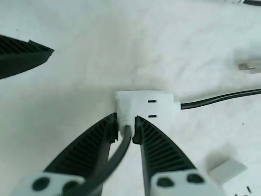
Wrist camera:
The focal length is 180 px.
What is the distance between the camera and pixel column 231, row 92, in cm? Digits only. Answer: 16.6
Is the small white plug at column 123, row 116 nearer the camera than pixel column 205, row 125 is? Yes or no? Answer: Yes.
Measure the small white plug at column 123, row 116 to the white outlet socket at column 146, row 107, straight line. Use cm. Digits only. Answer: 2.3
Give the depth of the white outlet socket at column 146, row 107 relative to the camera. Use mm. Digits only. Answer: 151
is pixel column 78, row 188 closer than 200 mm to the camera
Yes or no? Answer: Yes.
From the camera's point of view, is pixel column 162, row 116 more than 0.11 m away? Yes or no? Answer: Yes.
